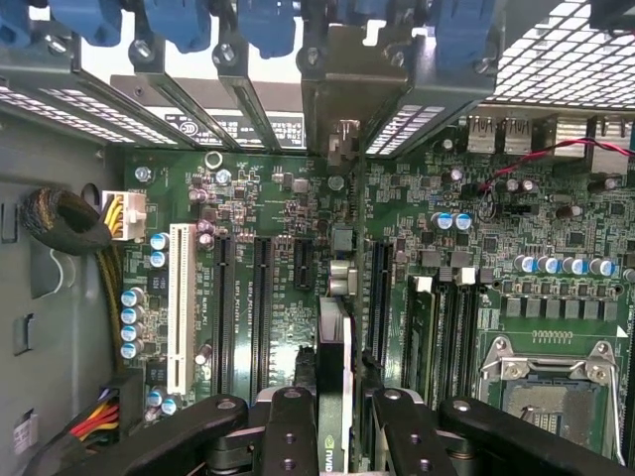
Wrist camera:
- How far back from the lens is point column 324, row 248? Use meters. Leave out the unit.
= 0.205
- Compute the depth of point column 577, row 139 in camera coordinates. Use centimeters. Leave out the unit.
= 17.5
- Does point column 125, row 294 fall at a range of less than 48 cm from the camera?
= Yes.
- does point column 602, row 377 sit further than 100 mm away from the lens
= Yes.
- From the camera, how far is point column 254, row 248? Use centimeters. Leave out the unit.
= 20.5
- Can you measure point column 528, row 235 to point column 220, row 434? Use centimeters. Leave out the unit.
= 18.4
